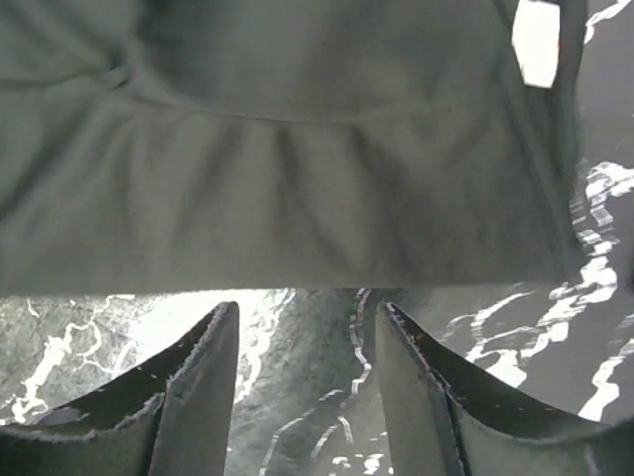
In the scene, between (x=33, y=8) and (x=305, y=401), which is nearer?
(x=33, y=8)

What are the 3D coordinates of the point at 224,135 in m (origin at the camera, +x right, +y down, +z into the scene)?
(-0.044, -0.049, 0.256)

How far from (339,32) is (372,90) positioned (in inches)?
1.18

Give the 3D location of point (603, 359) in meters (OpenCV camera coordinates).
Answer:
(0.153, 0.065, 0.287)

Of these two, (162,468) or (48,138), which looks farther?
(48,138)

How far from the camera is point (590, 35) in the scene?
0.249 m

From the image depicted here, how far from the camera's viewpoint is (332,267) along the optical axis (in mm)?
272

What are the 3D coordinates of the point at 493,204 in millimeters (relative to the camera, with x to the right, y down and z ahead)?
(87, -17, 267)

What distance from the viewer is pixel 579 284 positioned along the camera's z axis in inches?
10.91

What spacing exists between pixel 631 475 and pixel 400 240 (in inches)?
9.20

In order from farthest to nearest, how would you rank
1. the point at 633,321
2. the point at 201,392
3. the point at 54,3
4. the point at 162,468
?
1. the point at 633,321
2. the point at 54,3
3. the point at 201,392
4. the point at 162,468

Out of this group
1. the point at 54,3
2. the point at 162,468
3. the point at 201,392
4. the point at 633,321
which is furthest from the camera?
the point at 633,321

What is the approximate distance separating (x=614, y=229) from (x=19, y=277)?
11.87 inches

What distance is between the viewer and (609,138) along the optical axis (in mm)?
260

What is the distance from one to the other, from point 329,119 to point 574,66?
11.7 centimetres

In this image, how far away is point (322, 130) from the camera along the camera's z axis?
256 millimetres

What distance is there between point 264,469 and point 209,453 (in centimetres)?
21.0

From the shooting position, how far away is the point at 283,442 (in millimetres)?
295

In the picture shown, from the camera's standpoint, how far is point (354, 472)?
0.985 feet

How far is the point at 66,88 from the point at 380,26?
0.148 metres

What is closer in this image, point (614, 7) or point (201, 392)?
point (201, 392)

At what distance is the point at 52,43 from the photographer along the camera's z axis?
24.5 cm

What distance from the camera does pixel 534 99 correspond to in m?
0.255
